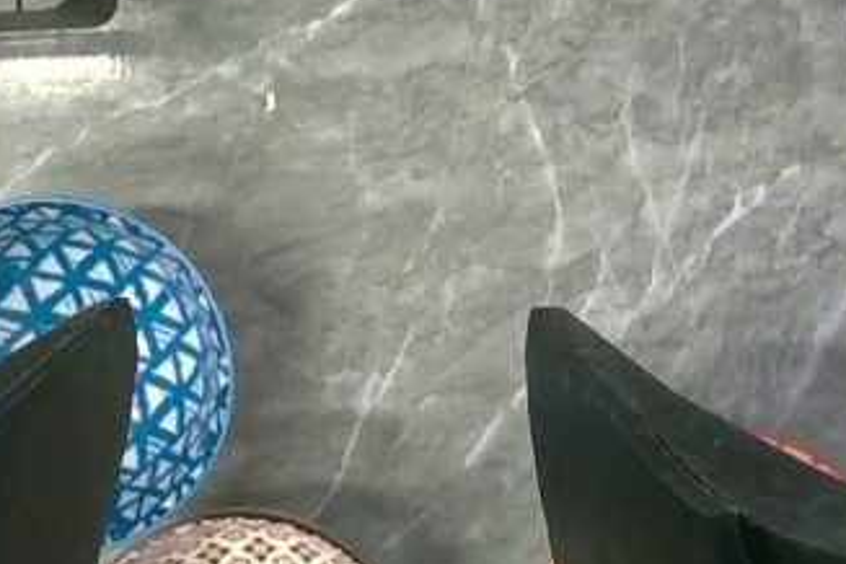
The lateral correction needed for the blue patterned bowl at (16, 265) is to the left.
Ignoring sideways offset, the blue patterned bowl at (16, 265) is ahead of the fingertips along the gripper's axis by 133 millimetres.
